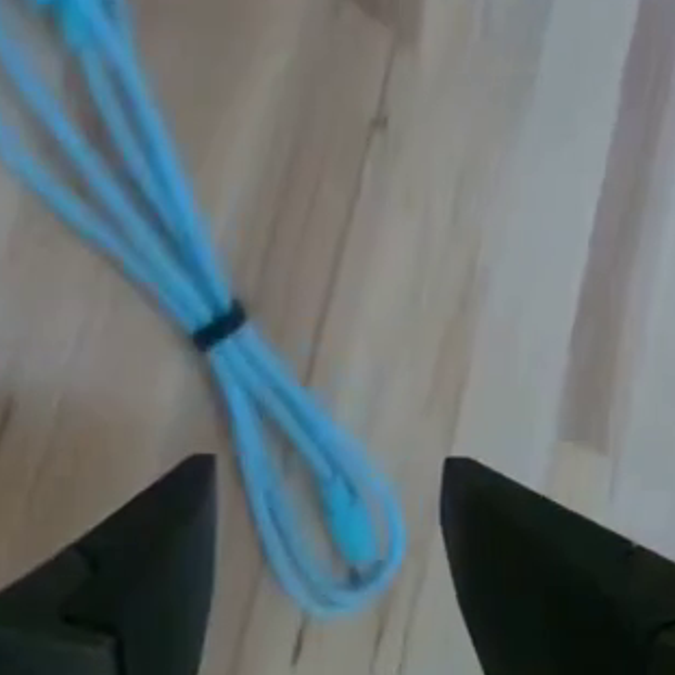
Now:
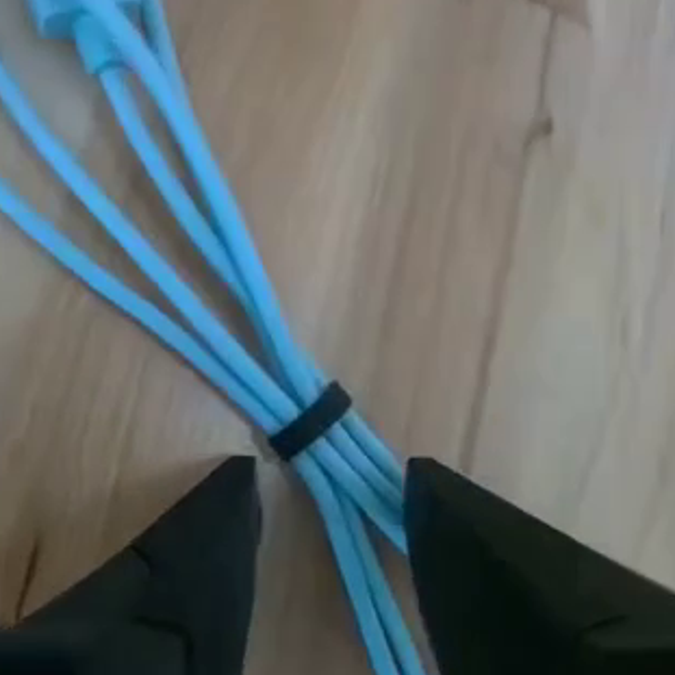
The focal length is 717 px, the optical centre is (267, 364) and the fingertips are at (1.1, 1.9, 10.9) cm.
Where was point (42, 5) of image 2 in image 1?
out of view
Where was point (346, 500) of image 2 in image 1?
[246, 392]
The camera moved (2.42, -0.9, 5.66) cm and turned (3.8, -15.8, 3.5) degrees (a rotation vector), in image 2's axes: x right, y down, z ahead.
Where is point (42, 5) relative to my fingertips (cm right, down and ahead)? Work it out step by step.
Same point in image 1: out of view, so can't triangulate
Estimated depth ≈ 9.5 cm
Right of the camera = (x − centre x) × depth / focal length = (42 − 267) × 9.5 / 717 = -3.0 cm
Down from the camera = (y − centre y) × depth / focal length = (5 − 364) × 9.5 / 717 = -4.8 cm
Offset = (right, down, depth) − fingertips = (-3.0, -4.8, 9.5) − (1.1, 1.9, 10.9) = (-4.1, -6.7, -1.4) cm
If I closed now, would that point be between the fingertips? no
